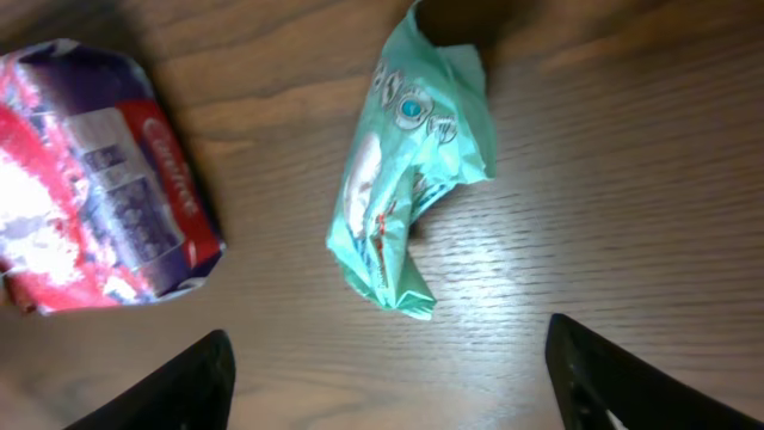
<question>Sideways distance, fingertips to the wrapper at (112, 244)? Answer in a sentence.</question>
<answer>Measured left/right from the fingertips, the wrapper at (112, 244) sits 4.9 in left.</answer>
<question>how far ahead along the gripper direction is the wrapper at (112, 244)
Answer in a sentence.</question>
<answer>Ignoring sideways offset, the wrapper at (112, 244) is ahead of the fingertips along the gripper's pointing direction by 3.3 in.</answer>
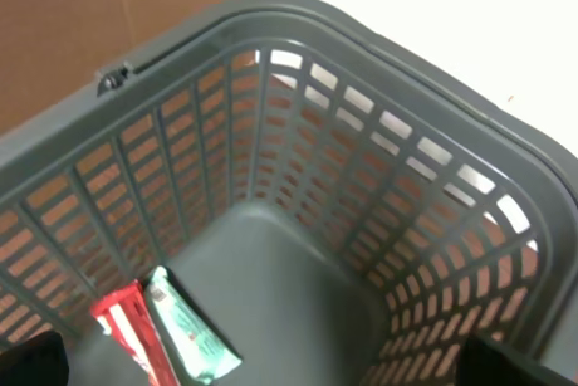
<question>Sideways distance, fingertips to the basket at (372, 223)? Answer in a sentence.</question>
<answer>Measured left/right from the fingertips, the basket at (372, 223) sits 4.2 in right.</answer>
<question>how far ahead along the gripper direction is the basket at (372, 223)
Answer in a sentence.</question>
<answer>Ignoring sideways offset, the basket at (372, 223) is ahead of the fingertips along the gripper's pointing direction by 11.1 in.</answer>
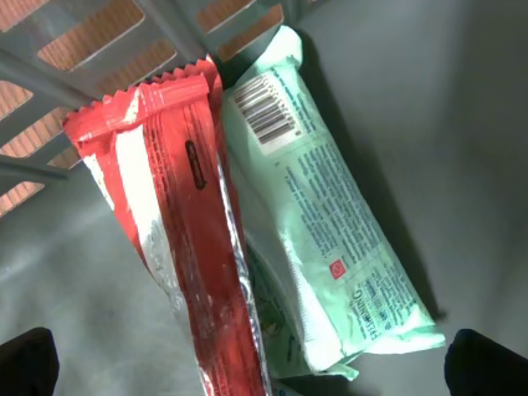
<question>Sideways distance, fingertips to the packet at (355, 312)? Answer in a sentence.</question>
<answer>Measured left/right from the fingertips, the packet at (355, 312) sits 1.4 in right.</answer>
<question>how far ahead along the gripper direction is the packet at (355, 312)
Answer in a sentence.</question>
<answer>Ignoring sideways offset, the packet at (355, 312) is ahead of the fingertips along the gripper's pointing direction by 1.4 in.</answer>
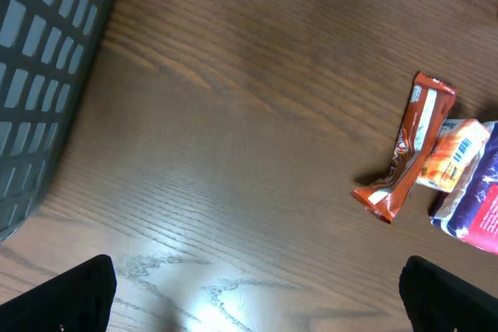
<question>Sideways distance, fingertips to the purple packet at (491, 213)? Answer in a sentence.</question>
<answer>Measured left/right from the fingertips, the purple packet at (491, 213) sits 9.3 in right.</answer>
<question>how far ahead along the gripper direction is the purple packet at (491, 213)
Answer in a sentence.</question>
<answer>Ignoring sideways offset, the purple packet at (491, 213) is ahead of the fingertips along the gripper's pointing direction by 6.9 in.</answer>
